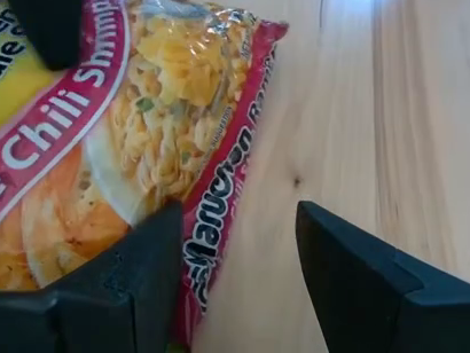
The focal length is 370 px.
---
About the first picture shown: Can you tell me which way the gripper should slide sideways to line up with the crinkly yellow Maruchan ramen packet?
Left

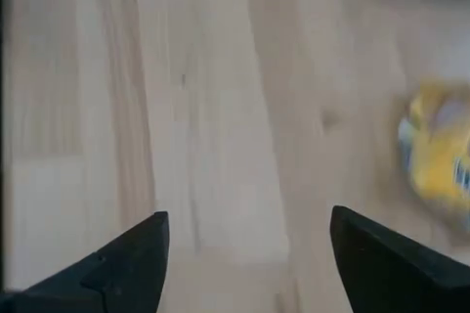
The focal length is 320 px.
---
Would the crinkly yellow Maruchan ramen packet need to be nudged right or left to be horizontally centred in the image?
Left

